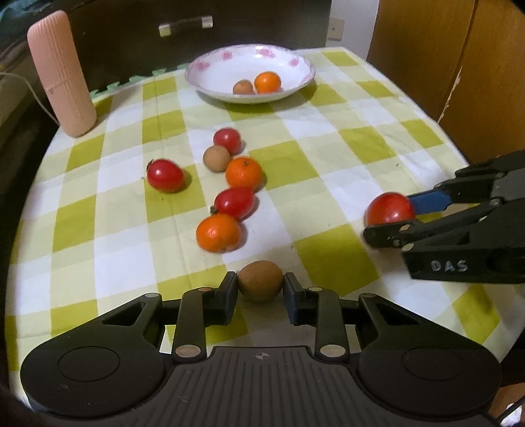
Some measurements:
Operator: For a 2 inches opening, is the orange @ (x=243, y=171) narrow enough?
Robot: yes
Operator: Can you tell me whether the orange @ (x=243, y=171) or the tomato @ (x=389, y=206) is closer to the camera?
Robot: the tomato
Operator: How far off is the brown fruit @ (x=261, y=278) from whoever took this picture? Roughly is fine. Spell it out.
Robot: six inches
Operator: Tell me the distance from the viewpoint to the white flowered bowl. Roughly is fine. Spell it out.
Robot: thirteen inches
